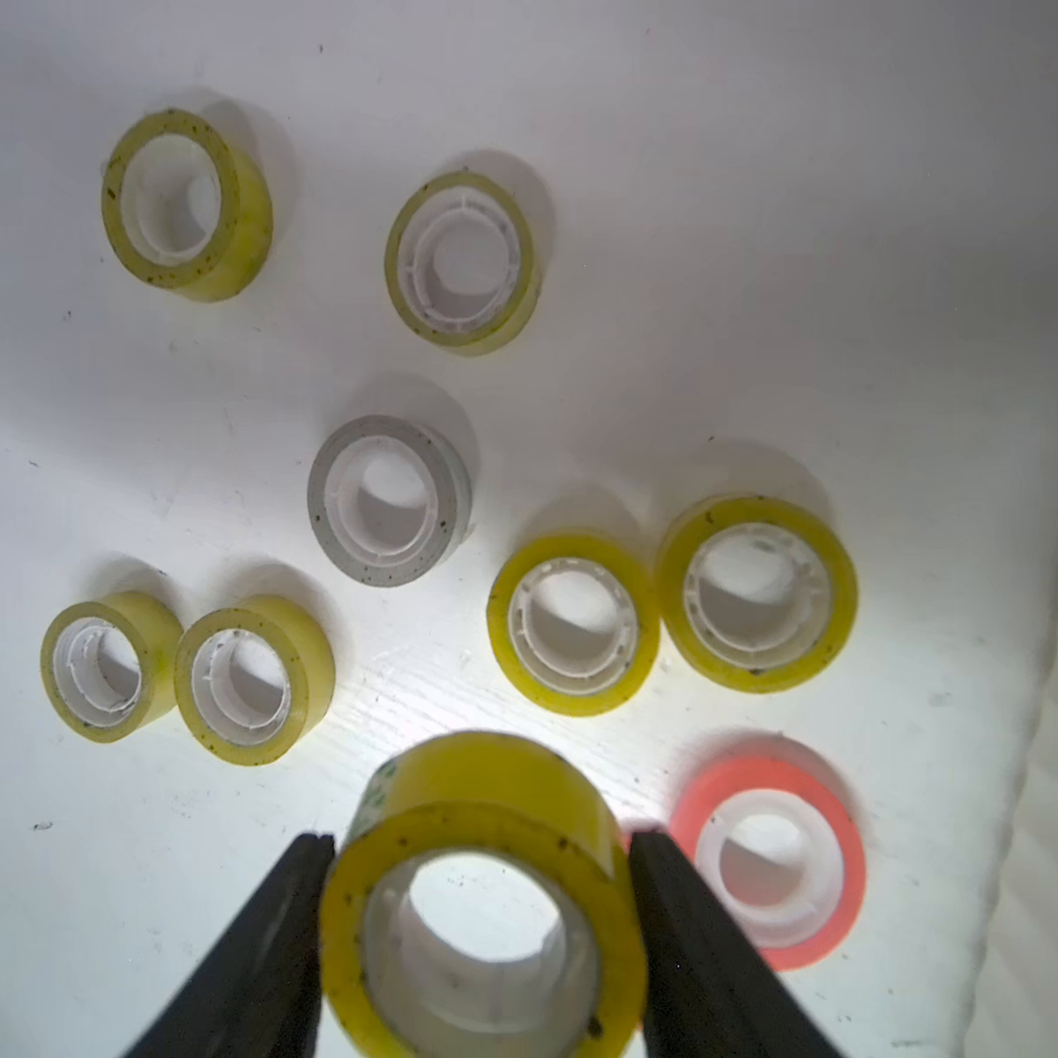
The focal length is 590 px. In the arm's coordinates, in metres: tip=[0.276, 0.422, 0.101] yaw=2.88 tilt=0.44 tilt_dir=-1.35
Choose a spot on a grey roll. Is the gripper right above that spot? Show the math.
Grey roll: pixel (389, 499)
Going straight down, the gripper lands at: (534, 690)
Gap right in the picture ≈ -0.046 m
Gap up in the picture ≈ 0.051 m
Picture right, in the arm's axes = (cos(yaw), sin(yaw)) = (cos(2.88), sin(2.88)) = (-0.966, 0.259)
Picture up, in the arm's axes = (-sin(yaw), cos(yaw)) = (-0.259, -0.966)
Move = gap right × picture right + gap up × picture up = -0.046 × (-0.966, 0.259) + 0.051 × (-0.259, -0.966) = (0.031, -0.061) m
Goal = tip + move = (0.276, 0.422) + (0.031, -0.061) = (0.307, 0.361) m
Length of the move = √(0.031² + (-0.061)²) = 0.068 m
Lined up (within 0.02 m)? 0.068 ≥ 0.02, so no
